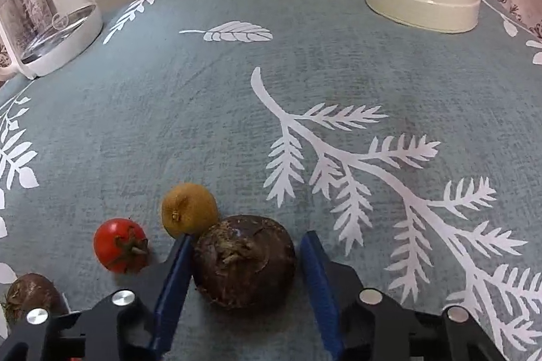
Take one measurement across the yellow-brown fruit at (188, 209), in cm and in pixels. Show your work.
Real span: about 2.5 cm
Endpoints: (161, 219), (215, 201)
Span in the image = sqrt((215 - 161)^2 + (219 - 201)^2) = 57 px
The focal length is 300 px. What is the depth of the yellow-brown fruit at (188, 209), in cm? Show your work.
Distance from the camera = focal length * real span / span in the image = 300 * 2.5 / 57 = 13.2 cm
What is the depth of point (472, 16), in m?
0.197
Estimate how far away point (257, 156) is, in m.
0.160
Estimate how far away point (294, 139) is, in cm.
16.0
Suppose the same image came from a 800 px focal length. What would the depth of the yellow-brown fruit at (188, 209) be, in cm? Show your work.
Distance from the camera = focal length * real span / span in the image = 800 * 2.5 / 57 = 35.1 cm
